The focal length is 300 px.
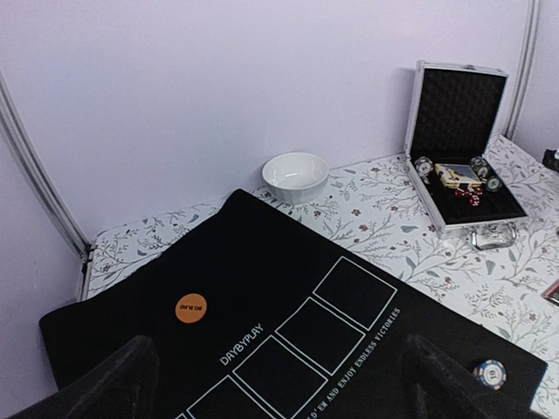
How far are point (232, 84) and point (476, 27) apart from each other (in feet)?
1.87

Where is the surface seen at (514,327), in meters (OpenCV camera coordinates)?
(0.342, 0.175, 0.309)

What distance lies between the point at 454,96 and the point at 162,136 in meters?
0.55

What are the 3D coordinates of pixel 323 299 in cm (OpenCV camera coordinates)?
(6.4, 12.8, 39.1)

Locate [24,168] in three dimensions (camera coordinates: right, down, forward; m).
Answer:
(-0.436, -0.065, 0.385)

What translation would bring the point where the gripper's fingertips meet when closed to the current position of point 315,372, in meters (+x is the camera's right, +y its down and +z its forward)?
(0.047, 0.148, 0.225)

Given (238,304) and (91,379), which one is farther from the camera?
(238,304)

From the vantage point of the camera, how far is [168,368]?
1.088 feet

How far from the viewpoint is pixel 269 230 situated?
19.32 inches

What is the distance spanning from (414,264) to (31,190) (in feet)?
2.18

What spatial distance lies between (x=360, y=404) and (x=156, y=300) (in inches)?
12.60

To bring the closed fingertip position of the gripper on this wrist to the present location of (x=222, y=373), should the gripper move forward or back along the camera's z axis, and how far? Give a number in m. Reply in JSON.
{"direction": "forward", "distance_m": 0.233}

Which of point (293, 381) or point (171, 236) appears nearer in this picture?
point (293, 381)

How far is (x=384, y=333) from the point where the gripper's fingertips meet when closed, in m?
0.31

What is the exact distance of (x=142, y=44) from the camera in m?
0.37

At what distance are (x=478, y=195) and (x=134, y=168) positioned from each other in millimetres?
660

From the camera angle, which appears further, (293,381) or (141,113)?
(141,113)

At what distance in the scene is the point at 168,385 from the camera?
314 millimetres

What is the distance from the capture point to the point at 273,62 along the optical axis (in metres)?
0.45

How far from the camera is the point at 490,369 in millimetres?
260

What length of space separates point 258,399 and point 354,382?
0.11 metres

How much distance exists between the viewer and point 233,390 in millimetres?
309

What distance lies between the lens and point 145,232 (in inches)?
20.99

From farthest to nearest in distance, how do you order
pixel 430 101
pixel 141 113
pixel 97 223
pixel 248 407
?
pixel 97 223
pixel 430 101
pixel 141 113
pixel 248 407

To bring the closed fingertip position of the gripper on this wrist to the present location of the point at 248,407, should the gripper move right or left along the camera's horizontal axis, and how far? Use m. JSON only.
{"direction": "left", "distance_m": 0.033}

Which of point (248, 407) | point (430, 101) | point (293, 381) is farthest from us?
point (430, 101)

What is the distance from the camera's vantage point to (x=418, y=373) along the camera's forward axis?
0.258ft
